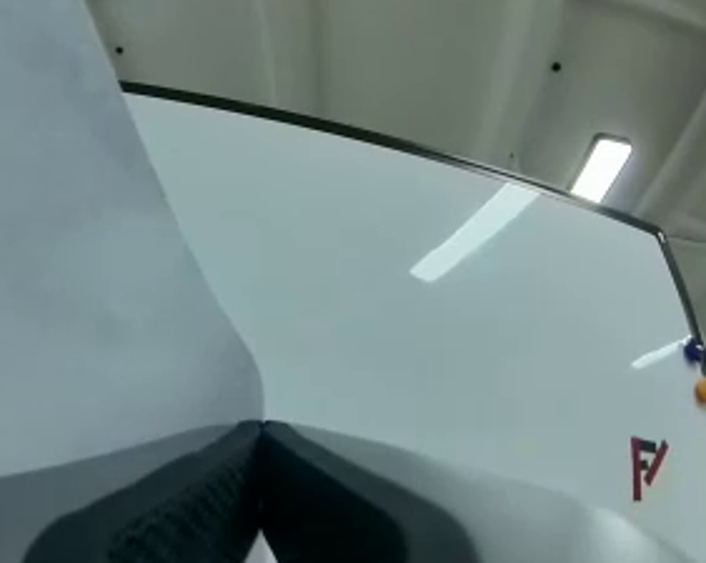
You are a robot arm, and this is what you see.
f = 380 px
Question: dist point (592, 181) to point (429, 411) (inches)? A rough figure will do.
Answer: 82 inches or so.

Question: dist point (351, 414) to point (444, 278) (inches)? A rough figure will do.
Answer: 6 inches or so.

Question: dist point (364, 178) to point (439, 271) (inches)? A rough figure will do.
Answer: 5 inches or so.

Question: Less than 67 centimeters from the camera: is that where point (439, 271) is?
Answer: yes

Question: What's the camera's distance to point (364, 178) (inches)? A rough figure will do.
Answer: Somewhere near 16 inches.

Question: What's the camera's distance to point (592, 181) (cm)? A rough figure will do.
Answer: The camera is 188 centimeters from point (592, 181).

